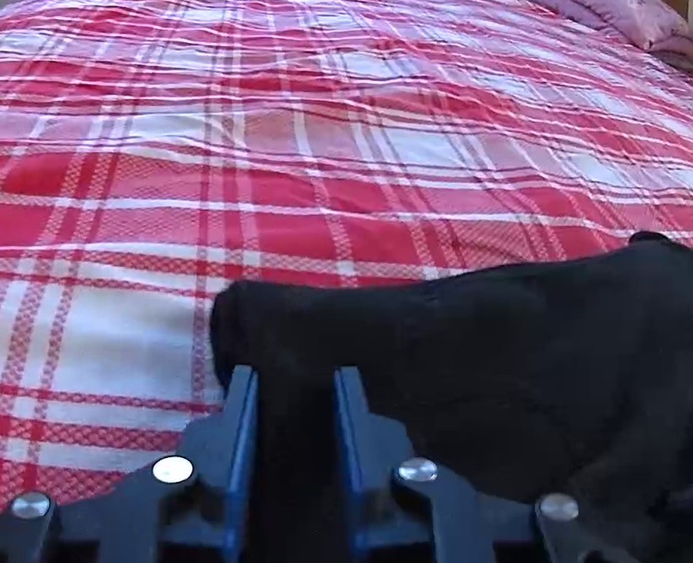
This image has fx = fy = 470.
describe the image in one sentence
A two-jawed gripper is positioned over a black piece of fabric lying on a red and white plaid bed cover, with some pink fabric at the top right corner.
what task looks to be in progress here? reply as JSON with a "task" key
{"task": "handling or folding a cloth item on a bed with a gripper"}
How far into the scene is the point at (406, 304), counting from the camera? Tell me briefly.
The depth is 6.1 inches.
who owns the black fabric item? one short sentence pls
Can't tell from the photo who owns it.
